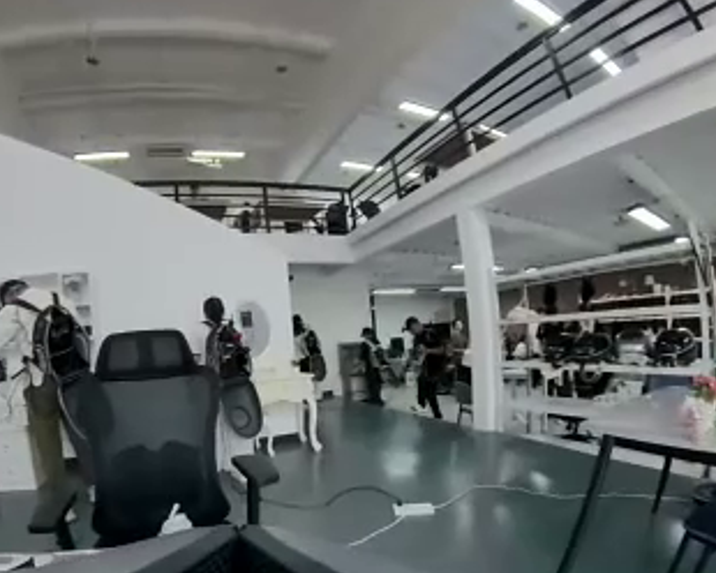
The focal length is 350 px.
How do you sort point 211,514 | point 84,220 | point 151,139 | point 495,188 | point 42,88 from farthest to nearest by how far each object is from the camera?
point 151,139, point 42,88, point 495,188, point 84,220, point 211,514

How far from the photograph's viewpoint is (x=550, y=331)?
11.438ft

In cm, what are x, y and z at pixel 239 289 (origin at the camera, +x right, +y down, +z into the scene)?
(-117.6, 0.8, 341.4)

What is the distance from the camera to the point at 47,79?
14.338 feet

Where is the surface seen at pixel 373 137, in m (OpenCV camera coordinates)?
(0.406, -3.125, 7.590)

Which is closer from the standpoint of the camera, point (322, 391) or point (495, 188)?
point (495, 188)

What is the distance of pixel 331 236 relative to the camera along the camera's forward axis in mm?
5700

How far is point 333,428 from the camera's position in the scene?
13.179ft

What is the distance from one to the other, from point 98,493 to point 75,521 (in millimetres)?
1333

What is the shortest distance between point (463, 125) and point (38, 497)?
18.330 feet

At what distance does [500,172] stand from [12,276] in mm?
4727

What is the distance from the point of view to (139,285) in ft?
9.446

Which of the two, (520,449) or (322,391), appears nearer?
(520,449)

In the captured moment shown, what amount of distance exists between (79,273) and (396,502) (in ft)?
10.688

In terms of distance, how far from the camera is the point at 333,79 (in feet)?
20.598

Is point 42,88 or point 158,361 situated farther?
point 42,88

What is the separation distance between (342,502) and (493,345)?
2.289 meters

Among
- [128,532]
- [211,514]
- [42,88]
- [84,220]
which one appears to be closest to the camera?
[128,532]

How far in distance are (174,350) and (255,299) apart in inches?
95.91

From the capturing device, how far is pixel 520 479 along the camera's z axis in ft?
7.703

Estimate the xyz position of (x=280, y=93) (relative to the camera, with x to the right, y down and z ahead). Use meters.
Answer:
(-1.328, -3.907, 6.785)

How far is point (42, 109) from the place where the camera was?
486.6cm

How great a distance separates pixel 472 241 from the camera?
3791 millimetres
